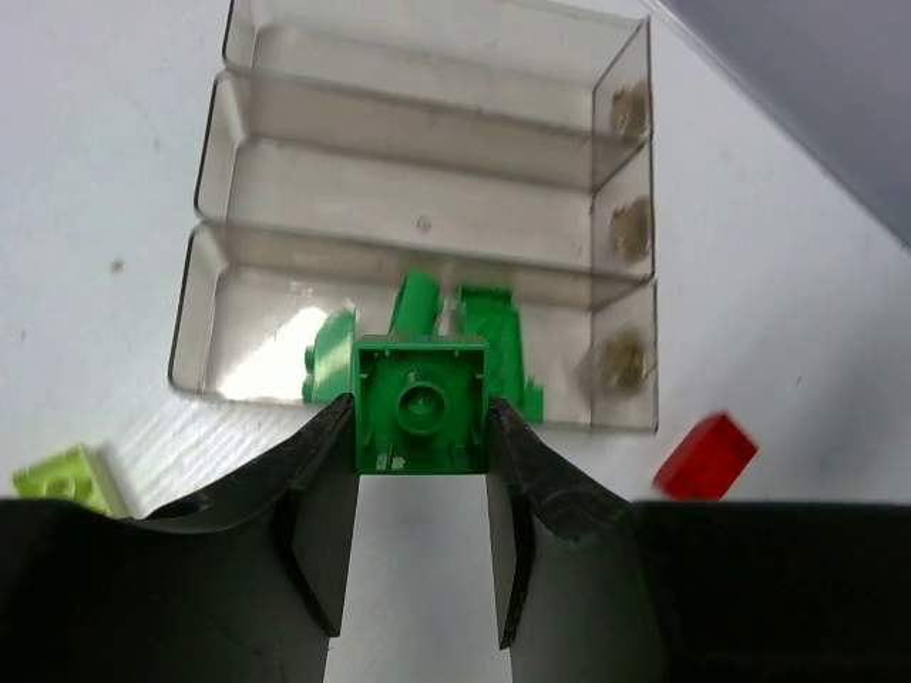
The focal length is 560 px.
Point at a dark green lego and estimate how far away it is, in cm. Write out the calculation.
Location: (419, 387)
Endpoints: (421, 337), (421, 473)
Size in pixels = 473 - 337 = 136 px
True size ≈ 3.3 cm
Depth = focal length · true size / size in pixels = 560 · 3.3 / 136 = 13.6 cm
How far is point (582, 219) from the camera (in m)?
0.360
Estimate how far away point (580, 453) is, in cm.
33.1
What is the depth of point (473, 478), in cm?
31.5
